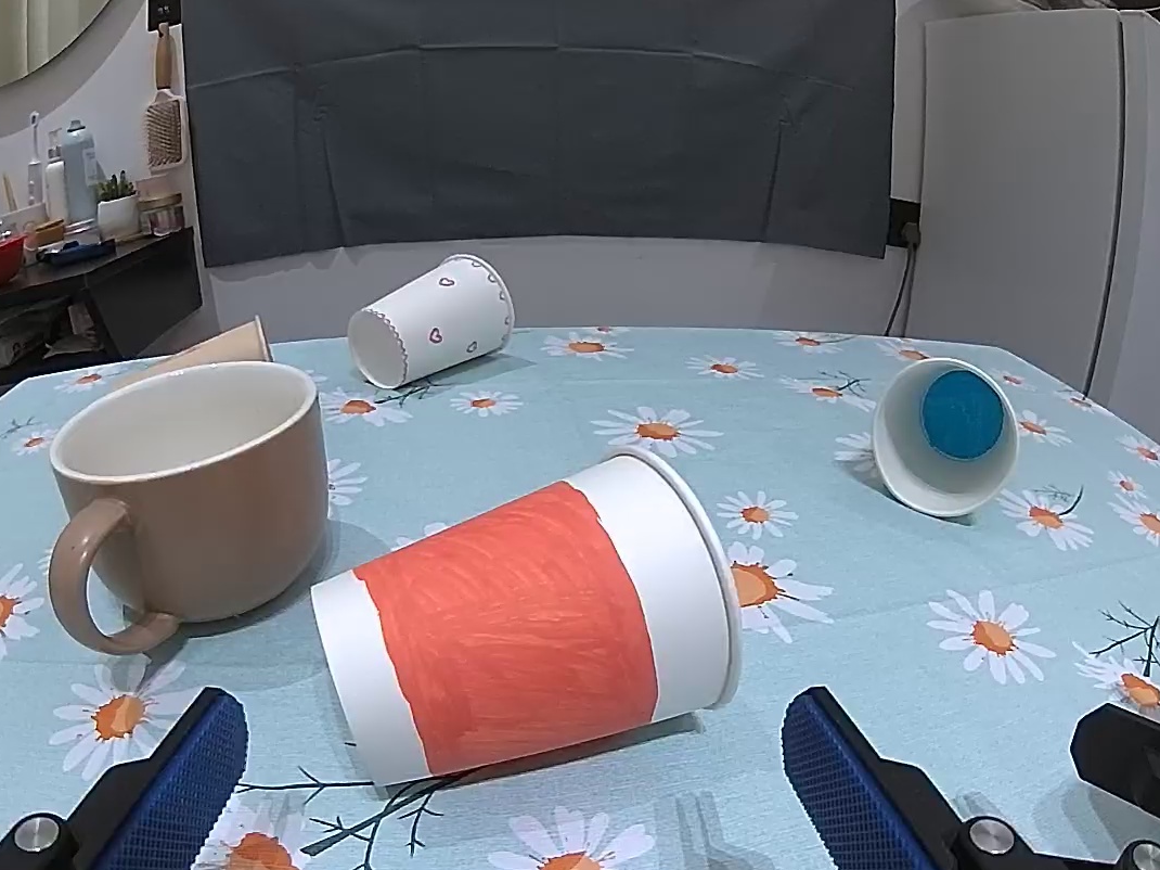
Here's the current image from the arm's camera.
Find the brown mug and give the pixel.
(200, 496)

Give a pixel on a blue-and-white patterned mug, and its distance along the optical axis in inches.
I can't tell, because I don't see any blue-and-white patterned mug.

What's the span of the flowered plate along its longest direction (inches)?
This image doesn't seem to have a flowered plate in it.

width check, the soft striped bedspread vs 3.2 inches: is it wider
There isn't a soft striped bedspread in this view.

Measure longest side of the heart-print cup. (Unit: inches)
I'd guess 4.3 inches.

